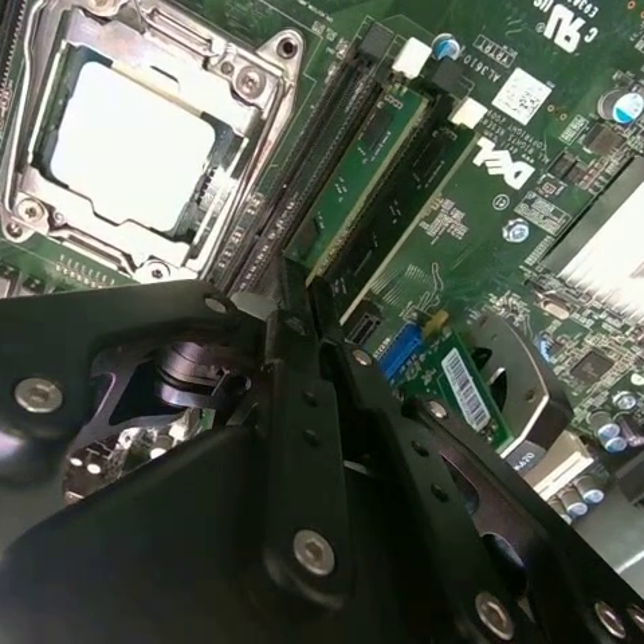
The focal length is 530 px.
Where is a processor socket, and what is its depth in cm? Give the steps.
Pixel: (130, 148)
Opposite edges: (19, 111), (262, 166)
Size in the image = sqrt((262 - 19)^2 + (166 - 111)^2) = 249 px
Physical size ≈ 7.7 cm
Depth = focal length * physical size / size in the image = 530 * 7.7 / 249 = 16.4 cm
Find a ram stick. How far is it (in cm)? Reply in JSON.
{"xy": [373, 168], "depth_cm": 15.3}
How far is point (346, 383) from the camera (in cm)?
12.1
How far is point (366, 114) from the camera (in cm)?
15.8
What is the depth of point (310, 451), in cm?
8.3
